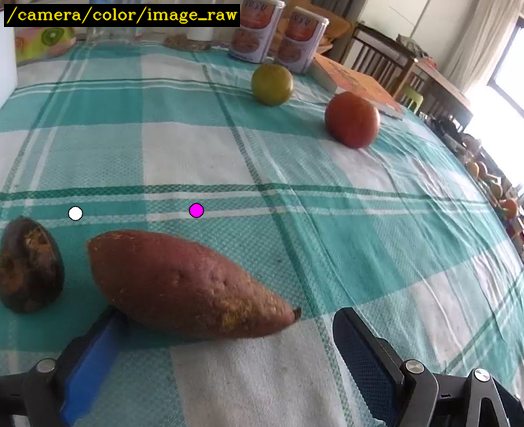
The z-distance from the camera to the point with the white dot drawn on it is 12.8cm.
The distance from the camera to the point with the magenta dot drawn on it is 16.1cm.
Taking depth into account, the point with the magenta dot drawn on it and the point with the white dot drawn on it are 7.3cm apart.
